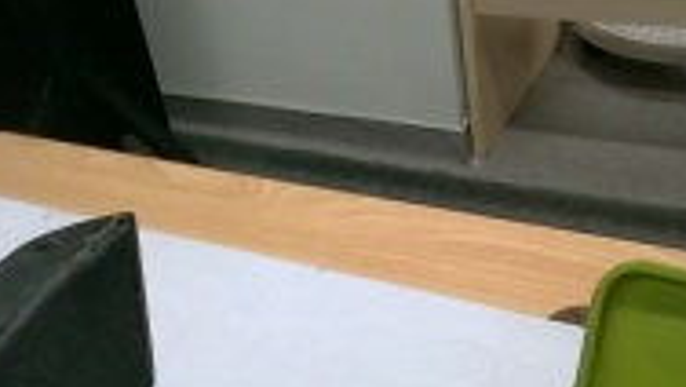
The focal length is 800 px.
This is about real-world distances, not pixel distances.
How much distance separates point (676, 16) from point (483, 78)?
409 mm

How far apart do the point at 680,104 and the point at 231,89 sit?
1028 mm

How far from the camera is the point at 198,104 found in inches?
76.29

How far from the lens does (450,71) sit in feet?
5.11

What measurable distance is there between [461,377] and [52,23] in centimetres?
140.2

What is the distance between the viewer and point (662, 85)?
1807mm

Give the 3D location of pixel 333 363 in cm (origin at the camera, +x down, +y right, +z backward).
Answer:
(8.2, -0.3, -38.8)

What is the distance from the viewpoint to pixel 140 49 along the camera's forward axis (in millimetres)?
1639

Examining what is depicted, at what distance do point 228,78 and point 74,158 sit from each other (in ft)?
4.05

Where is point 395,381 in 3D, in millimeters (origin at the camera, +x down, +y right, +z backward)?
(87, 26, -369)

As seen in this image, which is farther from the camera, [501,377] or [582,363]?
[501,377]

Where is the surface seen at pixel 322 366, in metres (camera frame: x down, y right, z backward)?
(0.083, -0.008, -0.386)

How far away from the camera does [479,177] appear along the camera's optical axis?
5.318 feet

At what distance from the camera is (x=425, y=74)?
5.210 feet

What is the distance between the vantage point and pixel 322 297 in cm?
42.8

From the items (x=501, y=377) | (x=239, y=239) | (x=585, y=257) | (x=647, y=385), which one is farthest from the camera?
(x=239, y=239)

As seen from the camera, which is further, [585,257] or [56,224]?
[56,224]

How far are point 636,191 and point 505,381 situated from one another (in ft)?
4.07

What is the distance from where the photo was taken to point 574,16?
1.39 meters

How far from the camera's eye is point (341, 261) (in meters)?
0.48

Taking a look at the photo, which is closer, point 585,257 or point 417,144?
point 585,257

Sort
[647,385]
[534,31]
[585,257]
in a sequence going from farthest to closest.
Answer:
[534,31]
[585,257]
[647,385]

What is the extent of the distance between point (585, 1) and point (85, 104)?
100.7 cm
